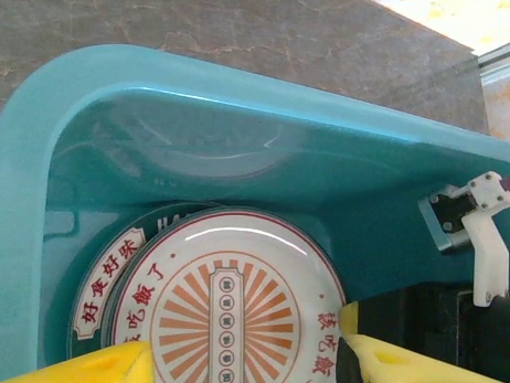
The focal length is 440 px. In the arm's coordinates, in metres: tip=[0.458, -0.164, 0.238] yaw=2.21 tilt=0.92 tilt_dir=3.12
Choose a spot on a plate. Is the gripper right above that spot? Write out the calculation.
Plate: at (235, 297)
Where the gripper would land: (25, 322)
Offset right in the picture ≈ 0.126 m
Offset up in the picture ≈ 0.015 m
Picture right, in the arm's axes = (cos(yaw), sin(yaw)) = (cos(2.21), sin(2.21)) = (-0.597, 0.803)
Picture up, in the arm's axes = (-sin(yaw), cos(yaw)) = (-0.803, -0.597)
Move = offset right × picture right + offset up × picture up = 0.126 × (-0.597, 0.803) + 0.015 × (-0.803, -0.597) = (-0.087, 0.092) m
Target = tip + move = (0.458, -0.164) + (-0.087, 0.092) = (0.371, -0.072) m
Distance to move = √((-0.087)² + 0.092²) = 0.127 m
Lined up (within 0.02 m)? 0.127 ≥ 0.02, so no
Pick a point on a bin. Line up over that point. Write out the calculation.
Bin: at (115, 131)
Where the gripper would land: (25, 322)
Offset right in the picture ≈ -0.005 m, after correcting for the viewing angle (in raw pixels, the point is right of the landing spot)
Offset up in the picture ≈ 0.075 m
Picture right, in the arm's axes = (cos(yaw), sin(yaw)) = (cos(2.21), sin(2.21)) = (-0.597, 0.803)
Picture up, in the arm's axes = (-sin(yaw), cos(yaw)) = (-0.803, -0.597)
Move = offset right × picture right + offset up × picture up = -0.005 × (-0.597, 0.803) + 0.075 × (-0.803, -0.597) = (-0.057, -0.049) m
Target = tip + move = (0.458, -0.164) + (-0.057, -0.049) = (0.401, -0.213) m
Distance to move = √((-0.057)² + (-0.049)²) = 0.075 m
Lined up to begin with (within 0.02 m)? 0.075 ≥ 0.02, so no
